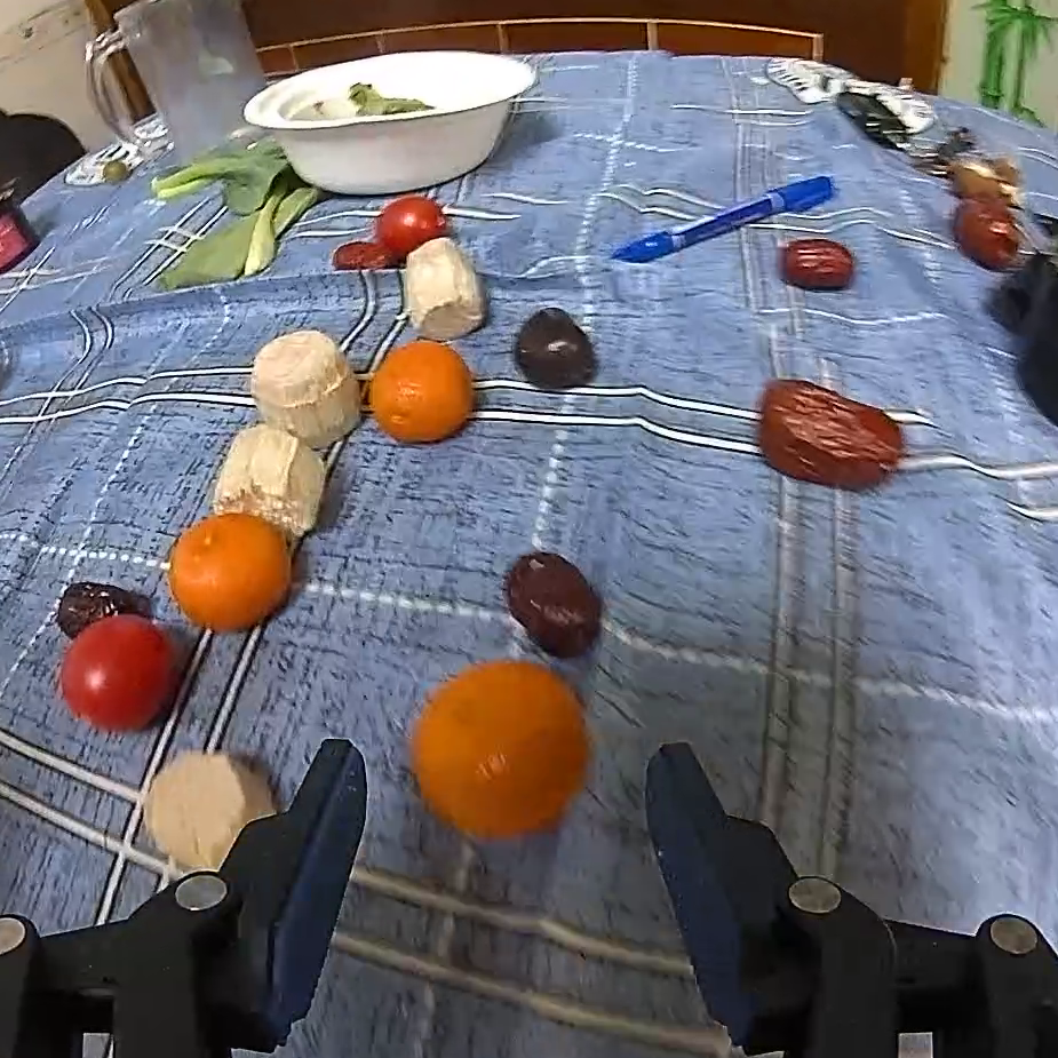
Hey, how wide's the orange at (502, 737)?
About 35 millimeters across.
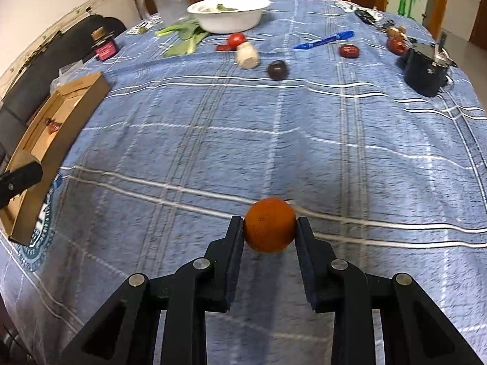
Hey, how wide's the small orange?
About 27 millimeters across.
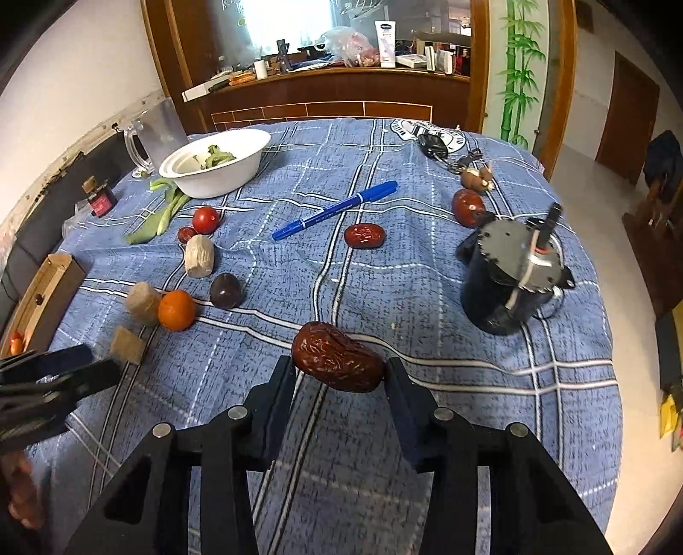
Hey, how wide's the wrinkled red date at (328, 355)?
About 23 millimeters across.
